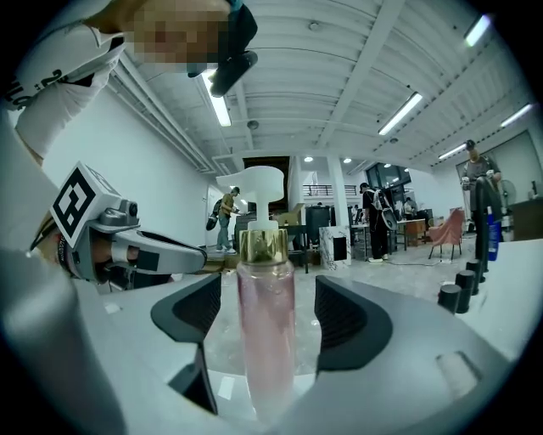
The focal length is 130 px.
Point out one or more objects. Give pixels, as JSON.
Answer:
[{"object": "bottle", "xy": [265, 297]}]

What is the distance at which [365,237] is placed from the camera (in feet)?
7.556

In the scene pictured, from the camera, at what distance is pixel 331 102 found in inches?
65.49

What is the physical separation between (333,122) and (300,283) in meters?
2.752

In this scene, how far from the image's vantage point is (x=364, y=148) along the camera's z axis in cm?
282.8

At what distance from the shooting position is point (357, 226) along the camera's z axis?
100.12 inches

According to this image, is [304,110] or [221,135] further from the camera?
[221,135]

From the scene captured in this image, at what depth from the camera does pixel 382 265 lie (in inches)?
71.56

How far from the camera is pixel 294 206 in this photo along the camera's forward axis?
11.122 feet

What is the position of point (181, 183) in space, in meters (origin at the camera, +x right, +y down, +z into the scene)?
(-2.025, -0.735, 2.554)

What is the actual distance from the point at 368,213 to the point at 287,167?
2.371 m

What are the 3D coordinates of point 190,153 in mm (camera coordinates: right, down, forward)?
(-1849, -1428, 2518)

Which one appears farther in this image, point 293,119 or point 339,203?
point 339,203

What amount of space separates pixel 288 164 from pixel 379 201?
2435 mm

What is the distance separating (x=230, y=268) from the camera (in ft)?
7.900

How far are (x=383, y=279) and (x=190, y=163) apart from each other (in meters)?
4.449

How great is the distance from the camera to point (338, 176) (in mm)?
2745

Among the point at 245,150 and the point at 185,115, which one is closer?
the point at 185,115
